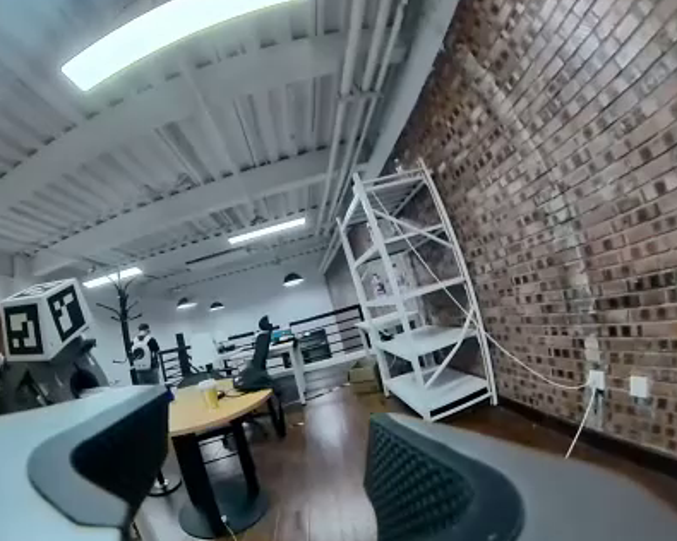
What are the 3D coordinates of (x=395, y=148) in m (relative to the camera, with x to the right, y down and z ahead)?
(0.583, -1.161, 2.438)

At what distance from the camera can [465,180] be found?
1.702 m

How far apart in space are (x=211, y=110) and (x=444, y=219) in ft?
6.942

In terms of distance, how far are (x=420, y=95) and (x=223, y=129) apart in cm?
176.0

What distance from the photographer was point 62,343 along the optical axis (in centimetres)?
15.9

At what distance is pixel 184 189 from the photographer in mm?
2802

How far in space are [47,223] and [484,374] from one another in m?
5.084

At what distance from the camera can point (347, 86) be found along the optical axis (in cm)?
169.9

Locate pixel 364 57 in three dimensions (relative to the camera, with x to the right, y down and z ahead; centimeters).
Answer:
(28.7, -158.8, 168.4)

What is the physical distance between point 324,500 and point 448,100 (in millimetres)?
2506

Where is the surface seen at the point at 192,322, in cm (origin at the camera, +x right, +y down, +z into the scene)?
(-252.7, 95.9, 404.3)

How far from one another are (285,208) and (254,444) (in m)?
3.649

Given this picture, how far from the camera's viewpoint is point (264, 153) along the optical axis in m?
2.791

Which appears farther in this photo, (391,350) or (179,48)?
(391,350)

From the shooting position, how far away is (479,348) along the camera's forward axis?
6.481 feet

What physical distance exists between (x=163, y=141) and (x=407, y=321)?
8.533ft

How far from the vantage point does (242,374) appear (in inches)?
55.91

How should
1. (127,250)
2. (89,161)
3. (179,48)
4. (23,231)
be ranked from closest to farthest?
1. (179,48)
2. (89,161)
3. (23,231)
4. (127,250)

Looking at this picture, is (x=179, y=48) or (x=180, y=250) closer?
(x=179, y=48)

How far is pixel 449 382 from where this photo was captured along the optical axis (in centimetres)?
210.1

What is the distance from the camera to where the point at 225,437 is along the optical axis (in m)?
2.120

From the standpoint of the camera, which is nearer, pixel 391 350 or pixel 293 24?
pixel 293 24

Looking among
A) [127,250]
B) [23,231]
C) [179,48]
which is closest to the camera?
[179,48]
